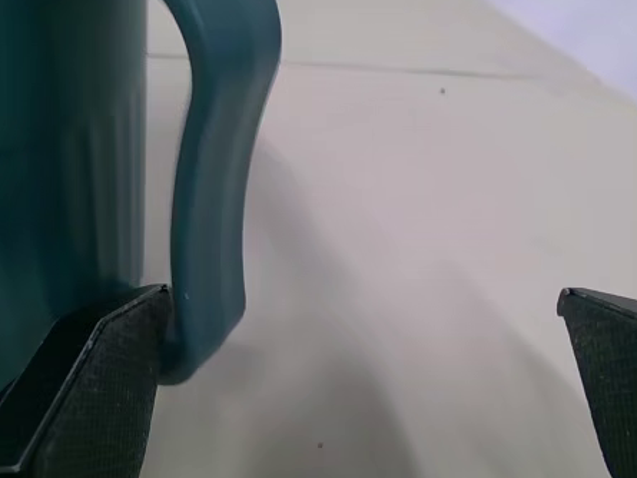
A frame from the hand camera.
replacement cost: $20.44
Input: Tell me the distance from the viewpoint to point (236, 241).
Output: 0.094 meters
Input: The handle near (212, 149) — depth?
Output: 0.079 meters
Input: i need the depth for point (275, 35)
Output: 0.084 meters
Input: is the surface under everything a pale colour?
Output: yes, the surface is a pale off-white.
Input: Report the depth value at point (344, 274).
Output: 0.160 meters
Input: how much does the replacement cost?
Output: $20.44
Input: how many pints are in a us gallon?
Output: 8 pints
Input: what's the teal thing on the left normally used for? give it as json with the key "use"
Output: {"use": "holding drinks"}
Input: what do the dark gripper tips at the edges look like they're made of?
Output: textured rubber or plastic
